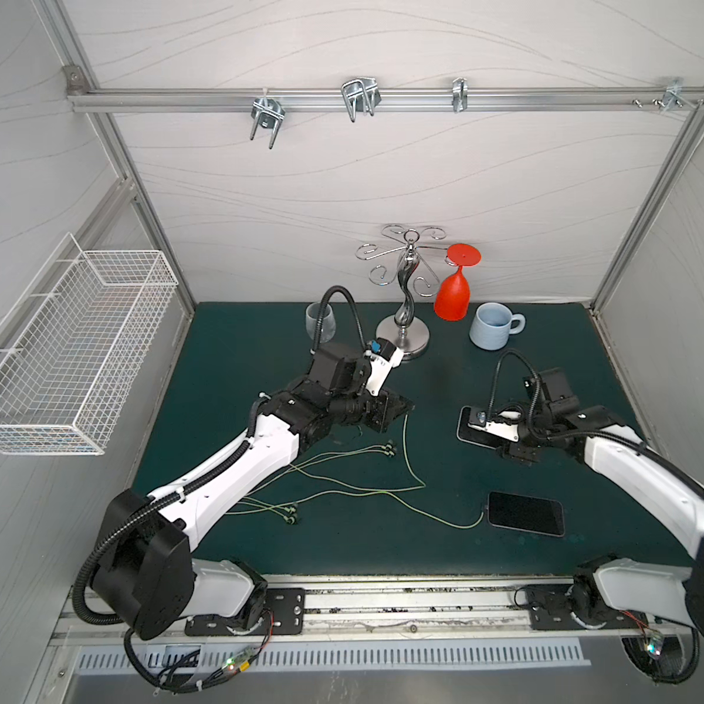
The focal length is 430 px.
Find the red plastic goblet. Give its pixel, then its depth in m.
(452, 303), 0.998 m
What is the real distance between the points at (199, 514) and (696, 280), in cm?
101.8
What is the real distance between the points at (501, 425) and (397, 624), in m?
0.39
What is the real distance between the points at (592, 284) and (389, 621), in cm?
100.2
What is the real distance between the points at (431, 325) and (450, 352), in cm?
8.8
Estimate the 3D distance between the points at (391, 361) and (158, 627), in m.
0.45
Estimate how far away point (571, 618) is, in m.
0.74
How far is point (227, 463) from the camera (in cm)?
49.3
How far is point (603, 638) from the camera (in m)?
0.72
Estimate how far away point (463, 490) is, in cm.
90.0
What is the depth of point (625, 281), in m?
1.17
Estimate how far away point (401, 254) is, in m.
0.95
